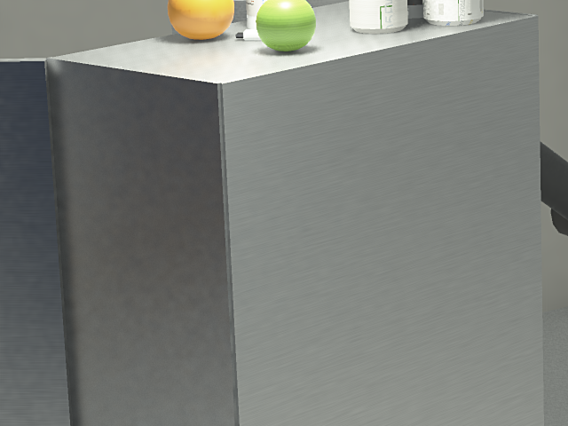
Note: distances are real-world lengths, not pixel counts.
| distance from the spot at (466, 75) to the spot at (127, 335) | 0.47 m. |
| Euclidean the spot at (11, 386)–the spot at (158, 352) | 0.22 m. |
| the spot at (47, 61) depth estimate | 2.26 m. |
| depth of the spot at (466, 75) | 2.33 m. |
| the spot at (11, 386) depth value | 2.35 m. |
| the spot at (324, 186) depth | 2.20 m. |
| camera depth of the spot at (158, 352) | 2.22 m. |
